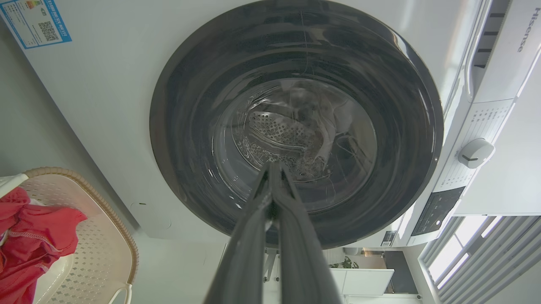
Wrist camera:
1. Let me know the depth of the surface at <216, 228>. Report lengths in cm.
48.9 centimeters
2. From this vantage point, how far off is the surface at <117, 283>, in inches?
16.7 inches
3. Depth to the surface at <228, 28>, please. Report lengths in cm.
27.0 centimeters
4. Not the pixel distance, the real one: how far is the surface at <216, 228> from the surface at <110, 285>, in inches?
9.7 inches
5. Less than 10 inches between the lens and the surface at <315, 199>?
No
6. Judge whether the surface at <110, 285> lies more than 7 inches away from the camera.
Yes
